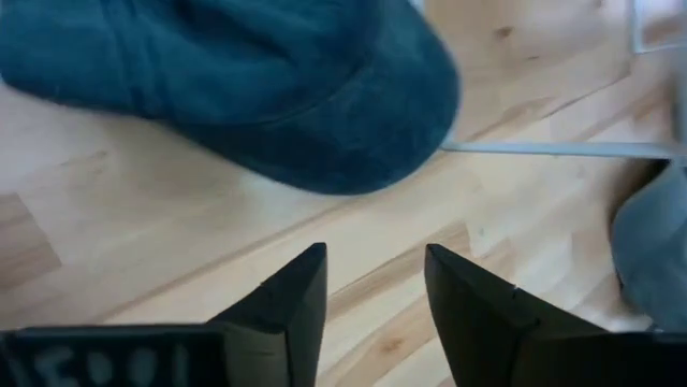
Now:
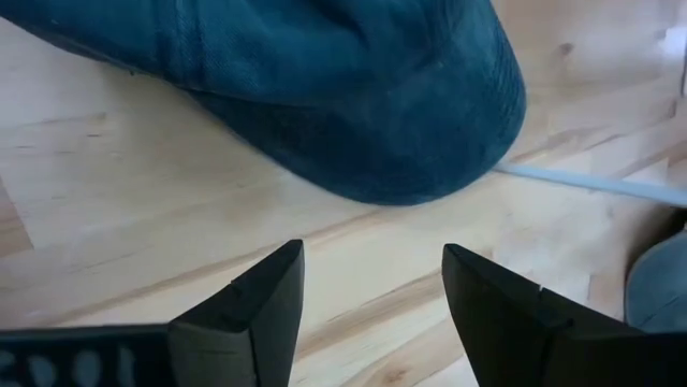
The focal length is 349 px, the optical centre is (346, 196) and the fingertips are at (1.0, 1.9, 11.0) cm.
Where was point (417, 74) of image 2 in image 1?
[349, 80]
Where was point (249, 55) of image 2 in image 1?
[206, 91]
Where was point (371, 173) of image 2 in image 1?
[333, 169]
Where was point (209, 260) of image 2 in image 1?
[207, 259]
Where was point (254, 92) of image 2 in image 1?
[215, 119]
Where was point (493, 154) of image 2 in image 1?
[435, 136]
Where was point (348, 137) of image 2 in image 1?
[303, 141]
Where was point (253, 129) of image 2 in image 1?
[226, 147]
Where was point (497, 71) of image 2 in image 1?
[426, 65]
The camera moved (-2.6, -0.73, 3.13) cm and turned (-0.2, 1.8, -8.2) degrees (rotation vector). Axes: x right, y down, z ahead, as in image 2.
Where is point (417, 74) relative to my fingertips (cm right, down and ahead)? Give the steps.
Same point in image 1: (349, 80)
Lens distortion: small
Without the rotation = (349, 80) rotated by (0.2, -1.8, 8.2) degrees = (355, 80)
Disparity in x = 355 − 417 = -62 px
Pixels from centre = 355 − 346 = 9 px
Depth = (focal length × move right − pixels from centre × move ahead) ÷ disparity = (349 × (-2.6) − 9 × 3.13) ÷ (-62) = (-907.4 − 28.17) ÷ (-62) = -935.57 ÷ (-62) = 15.1 cm
Right of the camera = (x − centre x) × depth ÷ focal length = (417 − 346) × 15.1 ÷ 349 = 3.1 cm
Down from the camera = (y − centre y) × depth ÷ focal length = (74 − 196) × 15.1 ÷ 349 = -5.3 cm
Offset = (right, down, depth) − fingertips = (3.1, -5.3, 15.1) − (1.0, 1.9, 11.0) = (2.1, -7.2, 4.1) cm
Would the fingertips close on that exact spot? no
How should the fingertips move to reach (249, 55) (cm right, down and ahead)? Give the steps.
Same point in image 1: (206, 91)
Lens distortion: small
Without the rotation = (206, 91) rotated by (0.2, -1.8, 8.2) degrees = (210, 68)
Disparity in x = 210 − 249 = -39 px
Pixels from centre = 210 − 346 = -136 px
Depth = (focal length × move right − pixels from centre × move ahead) ÷ disparity = (349 × (-2.6) − (-136) × 3.13) ÷ (-39) = (-907.4 − (-425.68)) ÷ (-39) = -481.72 ÷ (-39) = 12.4 cm
Right of the camera = (x − centre x) × depth ÷ focal length = (249 − 346) × 12.4 ÷ 349 = -3.4 cm
Down from the camera = (y − centre y) × depth ÷ focal length = (55 − 196) × 12.4 ÷ 349 = -5.0 cm
Offset = (right, down, depth) − fingertips = (-3.4, -5.0, 12.4) − (1.0, 1.9, 11.0) = (-4.4, -6.9, 1.4) cm
Would the fingertips close on that exact spot? no
